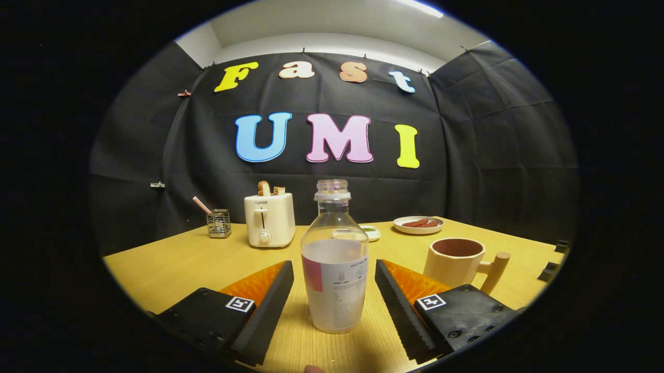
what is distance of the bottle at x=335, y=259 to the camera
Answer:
roughly 12.5 centimetres
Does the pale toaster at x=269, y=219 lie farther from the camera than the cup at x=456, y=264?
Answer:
yes
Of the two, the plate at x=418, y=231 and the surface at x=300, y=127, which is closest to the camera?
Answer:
the plate at x=418, y=231
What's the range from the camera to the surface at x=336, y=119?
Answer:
roughly 80.9 centimetres
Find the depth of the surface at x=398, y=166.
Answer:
roughly 89.0 centimetres
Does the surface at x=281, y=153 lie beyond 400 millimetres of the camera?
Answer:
yes
